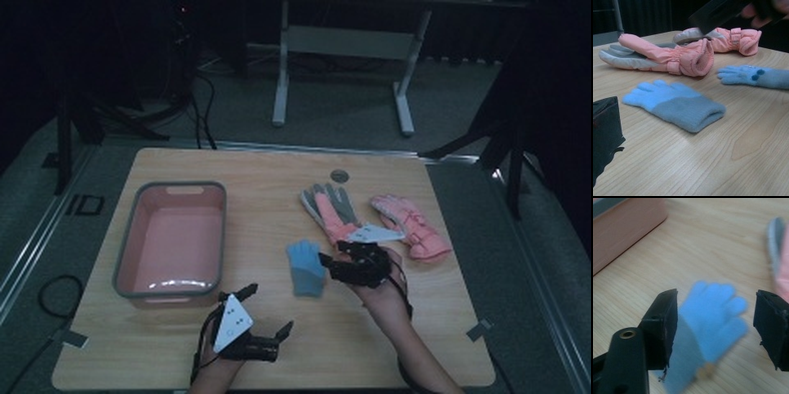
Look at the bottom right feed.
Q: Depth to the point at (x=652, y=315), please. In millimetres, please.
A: ~76 mm.
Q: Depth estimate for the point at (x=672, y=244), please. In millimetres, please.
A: ~296 mm.
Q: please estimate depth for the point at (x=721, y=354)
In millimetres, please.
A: ~182 mm.
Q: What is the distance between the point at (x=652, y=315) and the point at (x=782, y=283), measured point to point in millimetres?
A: ~156 mm.
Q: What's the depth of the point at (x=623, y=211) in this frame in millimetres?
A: ~260 mm.
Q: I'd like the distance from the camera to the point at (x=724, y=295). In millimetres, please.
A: ~219 mm.
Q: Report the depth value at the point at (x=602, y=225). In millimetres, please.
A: ~244 mm.
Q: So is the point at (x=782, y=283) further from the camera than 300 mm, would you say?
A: No.
